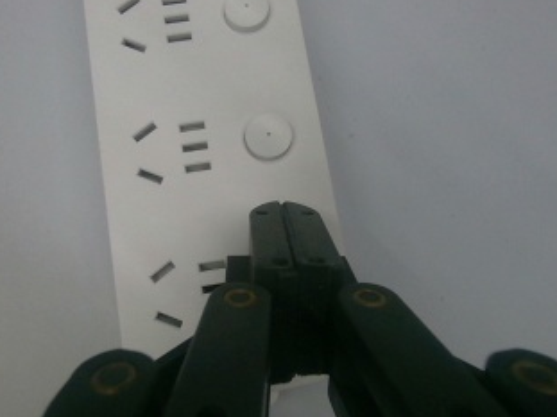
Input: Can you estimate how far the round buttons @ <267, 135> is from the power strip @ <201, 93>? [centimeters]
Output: 2.3 centimeters
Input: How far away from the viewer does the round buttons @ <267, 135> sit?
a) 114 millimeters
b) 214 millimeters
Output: a) 114 millimeters
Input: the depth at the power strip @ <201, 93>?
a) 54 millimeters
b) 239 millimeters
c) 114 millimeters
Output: c) 114 millimeters
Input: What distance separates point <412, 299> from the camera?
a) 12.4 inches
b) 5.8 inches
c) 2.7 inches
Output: b) 5.8 inches
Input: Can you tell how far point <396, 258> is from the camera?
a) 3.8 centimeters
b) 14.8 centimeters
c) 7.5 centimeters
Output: b) 14.8 centimeters
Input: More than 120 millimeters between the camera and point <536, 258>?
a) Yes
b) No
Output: a) Yes
